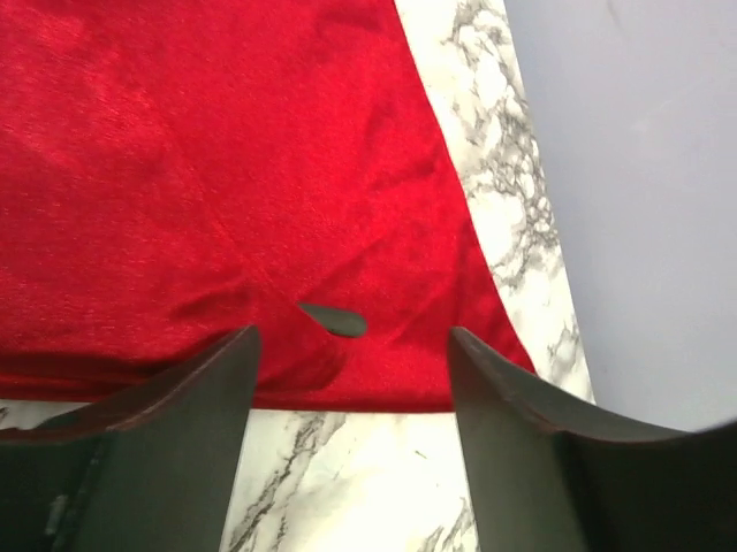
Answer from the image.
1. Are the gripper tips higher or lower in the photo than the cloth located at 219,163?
lower
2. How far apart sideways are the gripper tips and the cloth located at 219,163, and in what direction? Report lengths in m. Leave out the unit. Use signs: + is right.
-0.048
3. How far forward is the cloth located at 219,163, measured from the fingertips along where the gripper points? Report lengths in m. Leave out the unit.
0.054
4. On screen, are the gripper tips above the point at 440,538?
yes
